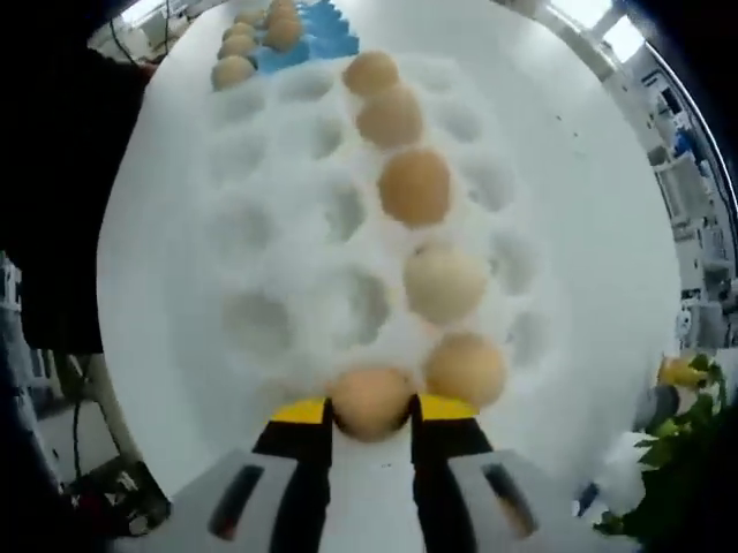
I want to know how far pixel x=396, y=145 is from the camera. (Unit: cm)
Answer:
That's 12.5 cm.
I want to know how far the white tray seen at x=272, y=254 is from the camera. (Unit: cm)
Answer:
That's 11.9 cm.
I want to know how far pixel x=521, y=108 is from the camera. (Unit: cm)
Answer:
That's 18.1 cm.
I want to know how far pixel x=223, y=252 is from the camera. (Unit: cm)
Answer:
That's 11.9 cm.
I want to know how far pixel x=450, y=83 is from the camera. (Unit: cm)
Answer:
That's 14.5 cm.
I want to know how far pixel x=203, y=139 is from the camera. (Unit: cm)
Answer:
That's 12.2 cm.
